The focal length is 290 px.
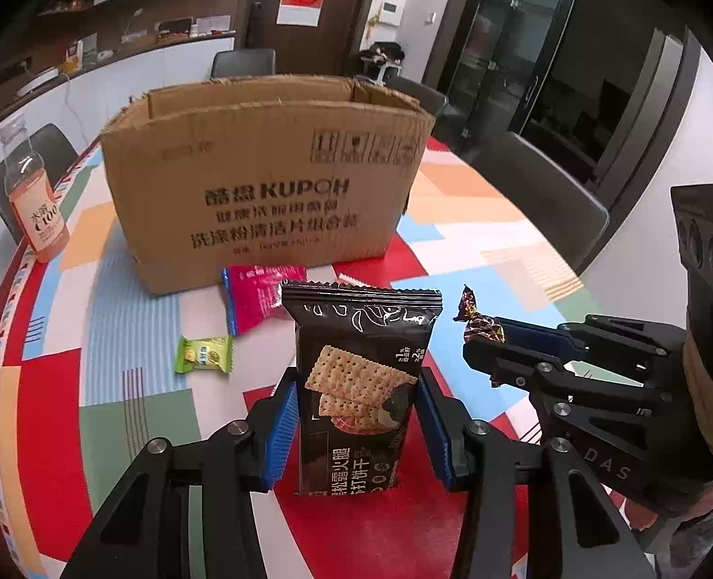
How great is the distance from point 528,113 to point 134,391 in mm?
1715

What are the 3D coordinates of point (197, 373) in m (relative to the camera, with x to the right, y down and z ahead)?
(-0.117, 0.060, 0.179)

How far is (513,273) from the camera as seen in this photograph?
337mm

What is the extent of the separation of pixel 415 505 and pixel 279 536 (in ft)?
0.30

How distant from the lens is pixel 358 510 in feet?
0.47

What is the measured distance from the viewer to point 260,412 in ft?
0.28

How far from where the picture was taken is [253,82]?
0.715 ft

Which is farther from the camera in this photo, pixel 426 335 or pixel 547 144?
pixel 547 144

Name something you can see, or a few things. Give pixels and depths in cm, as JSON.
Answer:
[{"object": "pink packet", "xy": [259, 297], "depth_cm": 20.4}, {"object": "open cardboard box", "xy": [268, 190], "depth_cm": 18.0}, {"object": "black cracker packet", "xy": [361, 380], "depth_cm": 10.3}, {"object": "small green candy", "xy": [204, 355], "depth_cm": 17.6}]

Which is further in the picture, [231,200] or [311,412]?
[231,200]

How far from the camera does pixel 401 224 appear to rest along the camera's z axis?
345 mm

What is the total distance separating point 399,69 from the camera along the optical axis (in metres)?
1.71

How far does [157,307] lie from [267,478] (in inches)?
8.23

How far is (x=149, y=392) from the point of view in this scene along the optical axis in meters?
0.16

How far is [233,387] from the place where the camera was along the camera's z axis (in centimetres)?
18.1

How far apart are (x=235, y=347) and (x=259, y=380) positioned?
1.31 inches

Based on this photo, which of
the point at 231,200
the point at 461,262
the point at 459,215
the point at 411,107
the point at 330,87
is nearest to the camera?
the point at 231,200

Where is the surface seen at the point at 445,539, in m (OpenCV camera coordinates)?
(0.061, 0.171, 0.132)
